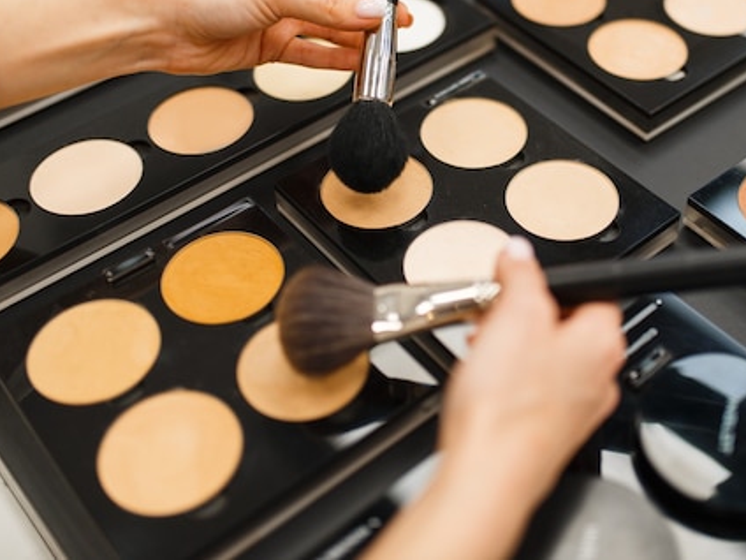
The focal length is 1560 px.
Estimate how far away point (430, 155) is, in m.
0.70
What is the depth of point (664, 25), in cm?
76.5
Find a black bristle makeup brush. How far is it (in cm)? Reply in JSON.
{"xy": [412, 309], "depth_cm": 57.2}
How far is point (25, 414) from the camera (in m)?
0.61
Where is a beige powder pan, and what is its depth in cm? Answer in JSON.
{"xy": [169, 453], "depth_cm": 59.5}
